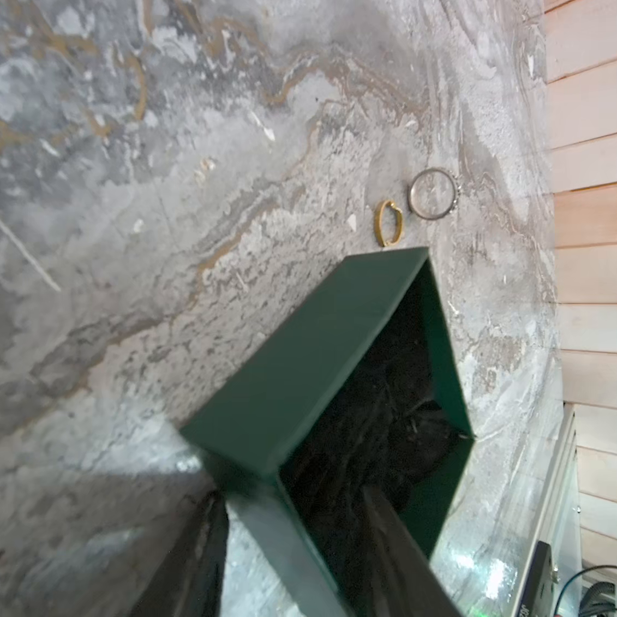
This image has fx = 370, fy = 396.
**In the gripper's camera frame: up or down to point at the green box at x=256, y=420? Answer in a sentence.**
The answer is up.

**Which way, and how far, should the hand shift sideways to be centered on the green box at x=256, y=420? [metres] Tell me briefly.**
Roughly 0.008 meters to the left.

